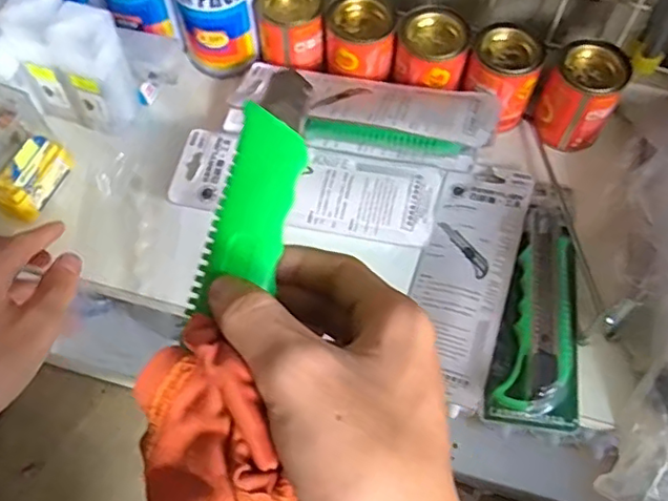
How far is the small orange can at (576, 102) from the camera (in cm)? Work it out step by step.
Edge pixels: (607, 42), (550, 148)
Actual span parallel to the image plane ≈ 9.3 cm
Span in the image = sqrt((607 - 550)^2 + (148 - 42)^2) = 120 px
Focal length ≈ 620 px
Distance from the camera = focal length * actual span / span in the image = 620 * 9.3 / 120 = 48.0 cm
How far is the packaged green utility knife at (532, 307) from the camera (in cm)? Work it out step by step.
Edge pixels: (558, 208), (526, 425)
Actual span parallel to the image plane ≈ 15.4 cm
Span in the image = sqrt((558 - 526)^2 + (425 - 208)^2) = 219 px
Distance from the camera = focal length * actual span / span in the image = 620 * 15.4 / 219 = 43.6 cm
